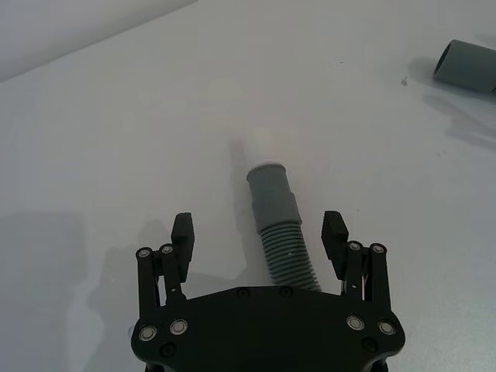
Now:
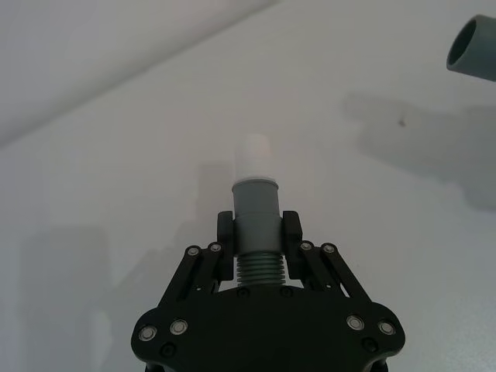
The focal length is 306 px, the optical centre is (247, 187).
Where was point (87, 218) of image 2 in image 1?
[91, 151]
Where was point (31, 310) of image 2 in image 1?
[31, 234]
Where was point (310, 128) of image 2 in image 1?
[318, 83]
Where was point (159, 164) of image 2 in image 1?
[166, 105]
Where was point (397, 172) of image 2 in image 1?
[399, 129]
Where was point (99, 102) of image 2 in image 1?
[106, 42]
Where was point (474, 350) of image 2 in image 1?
[460, 287]
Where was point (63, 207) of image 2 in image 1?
[66, 139]
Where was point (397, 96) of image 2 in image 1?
[404, 60]
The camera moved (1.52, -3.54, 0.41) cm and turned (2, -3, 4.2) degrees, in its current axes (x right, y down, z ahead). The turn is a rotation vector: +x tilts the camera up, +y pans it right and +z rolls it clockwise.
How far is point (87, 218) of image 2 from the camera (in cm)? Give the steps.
In image 1: (91, 151)
Lens distortion: small
Corrected for the turn = (91, 151) rotated by (-2, 3, -4.2) degrees = (109, 173)
Shift in y = 173 - 218 = -45 px
Pixels from centre = 173 - 187 = -14 px
Depth = (focal length × move down - pixels from centre × move ahead) / shift = (306 × (-3.54) - (-14) × 0.41) / (-45) = (-1083.24 - (-5.74)) / (-45) = -1077.5 / (-45) = 23.9 cm
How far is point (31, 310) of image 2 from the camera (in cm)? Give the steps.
In image 1: (31, 234)
Lens distortion: small
Corrected for the turn = (31, 234) rotated by (-2, 3, -4.2) degrees = (57, 258)
Shift in y = 258 - 310 = -52 px
Pixels from centre = 258 - 187 = 71 px
Depth = (focal length × move down - pixels from centre × move ahead) / shift = (306 × (-3.54) - 71 × 0.41) / (-52) = (-1083.24 - 29.11) / (-52) = -1112.35 / (-52) = 21.4 cm
